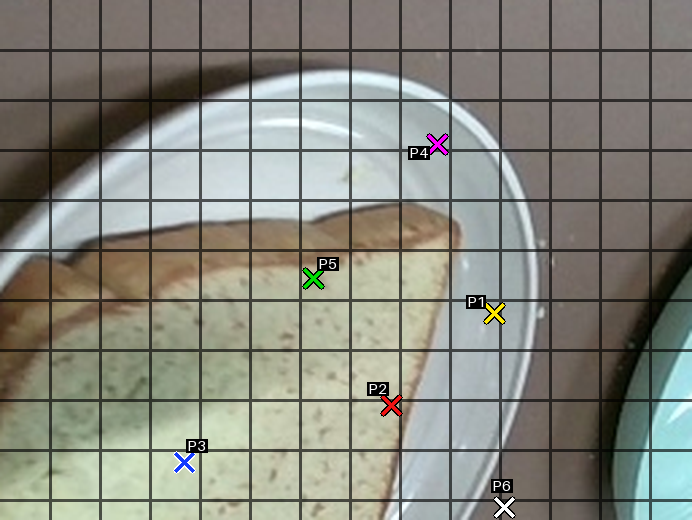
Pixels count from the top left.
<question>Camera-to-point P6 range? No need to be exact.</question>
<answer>0.42 m</answer>
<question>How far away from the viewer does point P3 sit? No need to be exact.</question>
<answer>0.26 m</answer>
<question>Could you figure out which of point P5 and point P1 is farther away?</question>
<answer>point P1</answer>
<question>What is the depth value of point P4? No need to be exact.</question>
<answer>0.29 m</answer>
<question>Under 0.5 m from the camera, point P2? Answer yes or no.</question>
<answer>yes</answer>
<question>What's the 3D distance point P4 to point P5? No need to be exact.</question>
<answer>0.05 m</answer>
